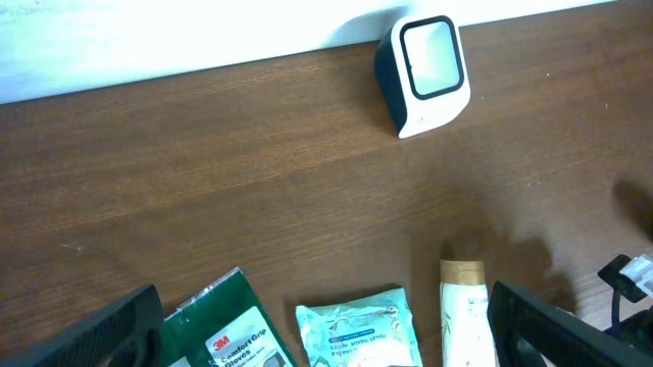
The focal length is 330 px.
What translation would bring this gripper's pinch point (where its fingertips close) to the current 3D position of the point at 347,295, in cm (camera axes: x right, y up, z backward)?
(2.3, -9.3, -28.2)

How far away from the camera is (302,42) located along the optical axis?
0.408 metres

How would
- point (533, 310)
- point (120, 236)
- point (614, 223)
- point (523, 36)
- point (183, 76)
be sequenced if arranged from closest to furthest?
point (533, 310) < point (120, 236) < point (183, 76) < point (614, 223) < point (523, 36)

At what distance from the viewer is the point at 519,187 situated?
0.452 meters

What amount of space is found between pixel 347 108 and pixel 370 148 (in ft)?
0.195

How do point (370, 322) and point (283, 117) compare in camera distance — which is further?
point (283, 117)

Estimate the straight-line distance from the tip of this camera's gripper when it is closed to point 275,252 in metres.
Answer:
0.286

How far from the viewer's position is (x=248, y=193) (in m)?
0.379

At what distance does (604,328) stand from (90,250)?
0.629m

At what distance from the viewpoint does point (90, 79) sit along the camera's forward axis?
355mm

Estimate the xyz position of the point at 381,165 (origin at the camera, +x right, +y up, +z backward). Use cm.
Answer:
(6.7, 2.3, -41.7)

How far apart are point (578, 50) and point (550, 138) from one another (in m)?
0.173

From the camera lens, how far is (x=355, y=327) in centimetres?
34.2

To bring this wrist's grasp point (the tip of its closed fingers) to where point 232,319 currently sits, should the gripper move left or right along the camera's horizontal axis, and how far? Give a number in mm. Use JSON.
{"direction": "left", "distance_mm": 98}

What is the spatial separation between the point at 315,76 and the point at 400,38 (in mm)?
117

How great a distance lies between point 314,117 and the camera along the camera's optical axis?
41.3 cm

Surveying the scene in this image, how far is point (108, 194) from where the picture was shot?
350 mm

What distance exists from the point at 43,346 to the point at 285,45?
1.300ft

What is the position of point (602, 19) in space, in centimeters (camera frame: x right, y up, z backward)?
(46.0, 27.6, -55.0)

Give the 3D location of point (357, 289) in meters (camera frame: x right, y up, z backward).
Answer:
(0.034, -0.121, -0.381)

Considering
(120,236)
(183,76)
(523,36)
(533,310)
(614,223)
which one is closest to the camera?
(533,310)

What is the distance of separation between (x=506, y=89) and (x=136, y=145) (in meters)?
0.497

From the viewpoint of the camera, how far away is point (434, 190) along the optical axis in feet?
1.394

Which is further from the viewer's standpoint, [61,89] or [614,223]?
[614,223]

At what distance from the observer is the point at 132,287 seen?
337mm

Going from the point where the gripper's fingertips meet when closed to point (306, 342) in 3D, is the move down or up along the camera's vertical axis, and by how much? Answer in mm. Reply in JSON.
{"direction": "down", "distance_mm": 129}
